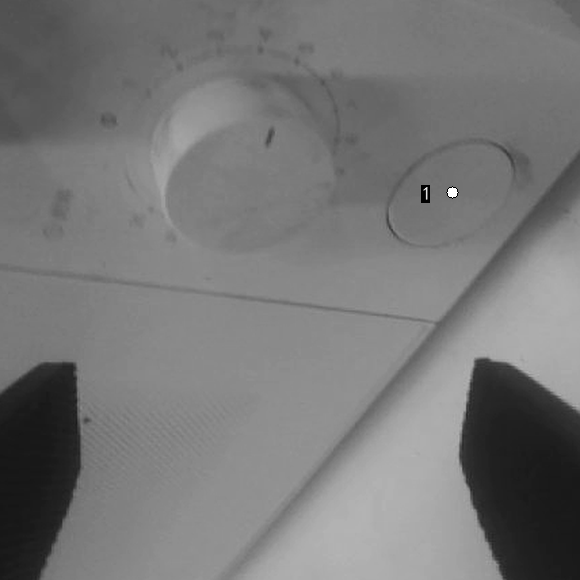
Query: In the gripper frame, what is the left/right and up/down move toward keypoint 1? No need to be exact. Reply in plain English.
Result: It needs 5 cm to the right and 2 cm up.
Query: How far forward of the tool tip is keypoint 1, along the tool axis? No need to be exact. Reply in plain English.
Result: 7 cm ahead.
